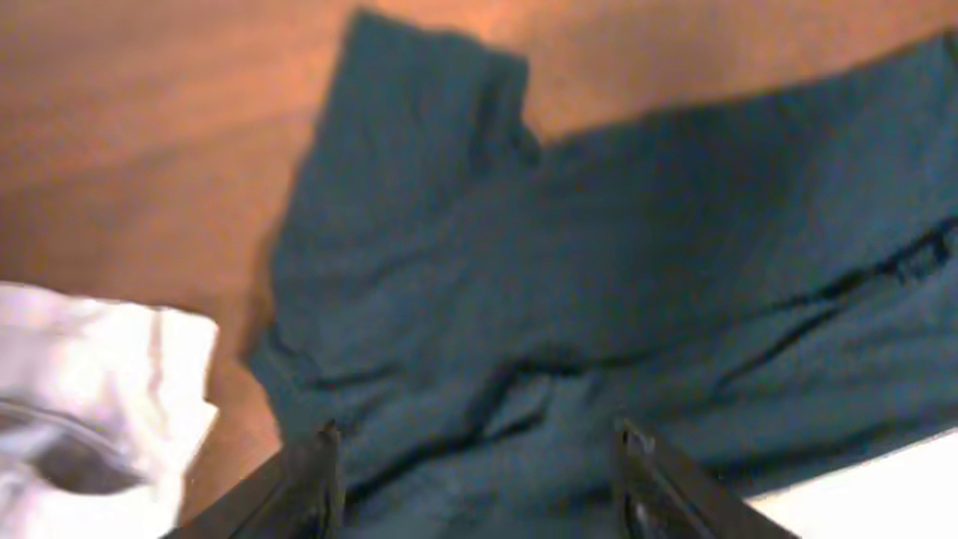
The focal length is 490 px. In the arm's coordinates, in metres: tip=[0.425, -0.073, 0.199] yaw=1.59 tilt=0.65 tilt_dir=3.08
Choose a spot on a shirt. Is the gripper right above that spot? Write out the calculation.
Shirt: pixel (599, 270)
Spot straight below the gripper: (456, 389)
Error right in the image ≈ 0.089 m
Error up in the image ≈ 0.075 m
Image right, in the arm's axes = (cos(yaw), sin(yaw)) = (cos(1.59), sin(1.59)) = (-0.019, 1.000)
Image up, in the arm's axes = (-sin(yaw), cos(yaw)) = (-1.000, -0.019)
Move = error right · image right + error up · image up = 0.089 · (-0.019, 1.000) + 0.075 · (-1.000, -0.019) = (-0.077, 0.088) m
Target = tip + move = (0.425, -0.073) + (-0.077, 0.088) = (0.348, 0.015) m
Distance to move = √((-0.077)² + 0.088²) = 0.117 m
Lined up (within 0.02 m)? 0.117 ≥ 0.02, so no
